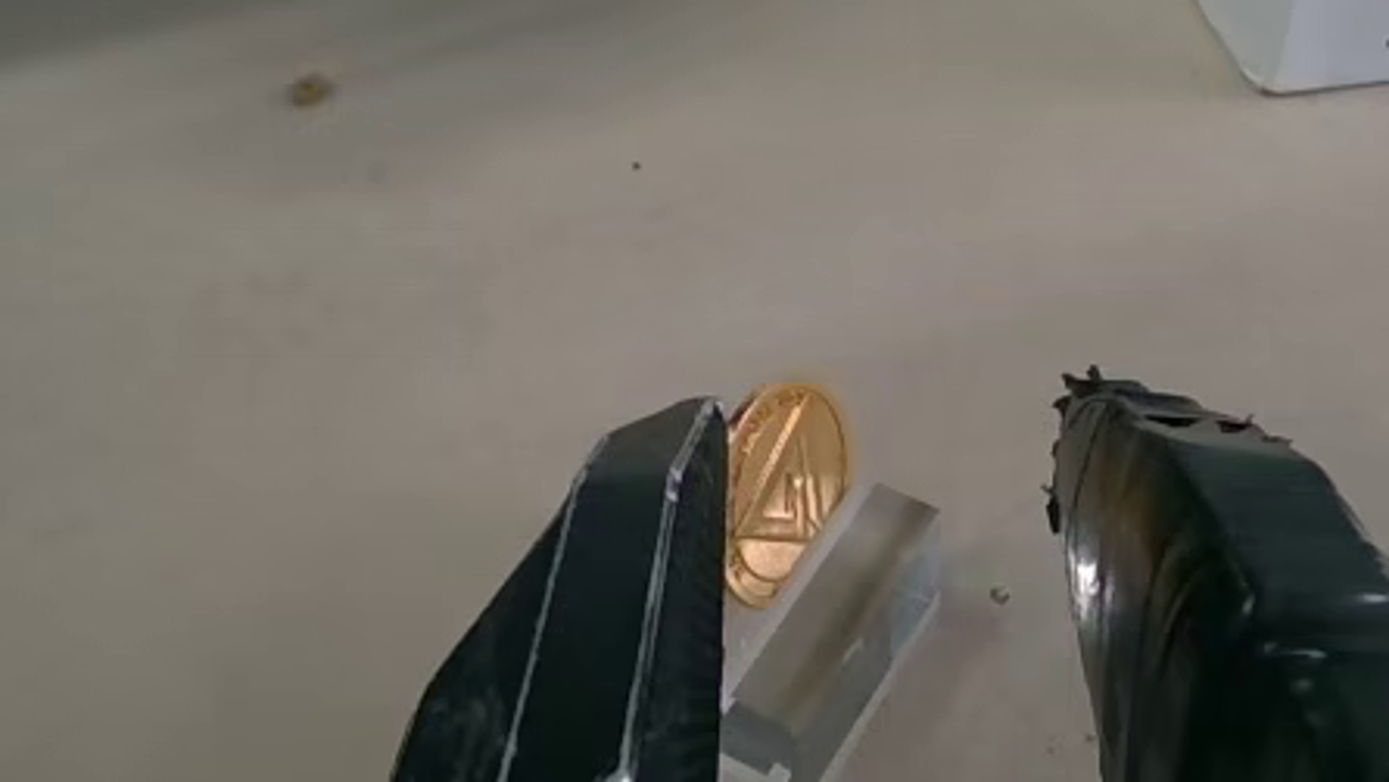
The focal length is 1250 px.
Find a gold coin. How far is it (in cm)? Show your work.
Position in the image: (786, 434)
Edge pixels: (787, 582), (792, 385)
Span in pixels = sqrt((792 - 787)^2 + (582 - 385)^2) = 197 px
True span ≈ 2.1 cm
Depth = focal length * true span / span in pixels = 1250 * 2.1 / 197 = 13.3 cm
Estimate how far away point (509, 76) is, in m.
0.23
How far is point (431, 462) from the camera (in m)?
0.17
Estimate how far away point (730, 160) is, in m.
0.21
